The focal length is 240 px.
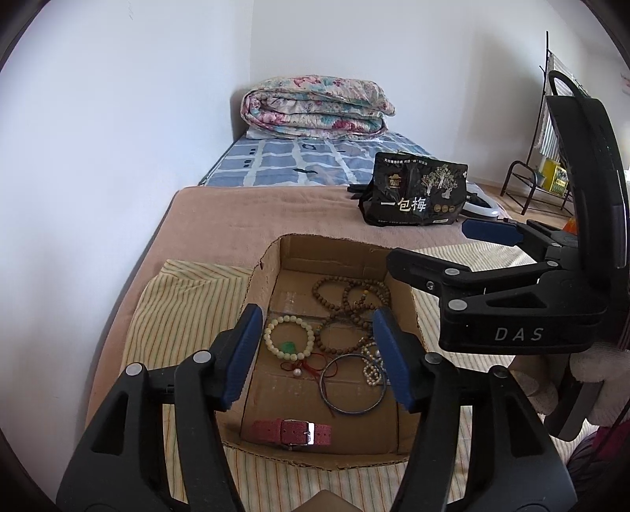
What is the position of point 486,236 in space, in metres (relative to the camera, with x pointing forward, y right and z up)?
(0.168, 0.144, 0.010)

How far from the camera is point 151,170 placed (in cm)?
38.8

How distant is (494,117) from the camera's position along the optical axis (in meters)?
1.45

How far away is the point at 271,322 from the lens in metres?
0.28

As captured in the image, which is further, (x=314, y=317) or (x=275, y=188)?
(x=275, y=188)

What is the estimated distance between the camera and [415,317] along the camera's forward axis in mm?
233

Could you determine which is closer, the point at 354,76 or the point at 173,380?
the point at 173,380

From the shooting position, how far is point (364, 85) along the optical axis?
3.115 ft

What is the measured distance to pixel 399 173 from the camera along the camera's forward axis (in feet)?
1.42

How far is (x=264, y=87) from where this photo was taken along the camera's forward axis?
88.5 centimetres

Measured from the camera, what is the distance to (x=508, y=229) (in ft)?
0.48

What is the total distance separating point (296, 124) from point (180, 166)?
26.55 inches

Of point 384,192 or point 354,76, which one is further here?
point 354,76

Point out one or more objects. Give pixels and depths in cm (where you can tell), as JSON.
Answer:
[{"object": "cardboard box", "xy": [275, 271], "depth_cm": 32.6}, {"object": "striped cloth", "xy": [177, 315], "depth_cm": 26.9}, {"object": "pearl strand", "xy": [370, 368]}, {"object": "red cord", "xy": [303, 364]}]

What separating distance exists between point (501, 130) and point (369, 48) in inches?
54.50

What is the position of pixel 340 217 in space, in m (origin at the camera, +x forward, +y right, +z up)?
(0.494, 0.051, 0.062)

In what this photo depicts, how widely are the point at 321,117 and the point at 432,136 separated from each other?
1.07 meters

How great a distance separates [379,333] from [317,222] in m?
0.38
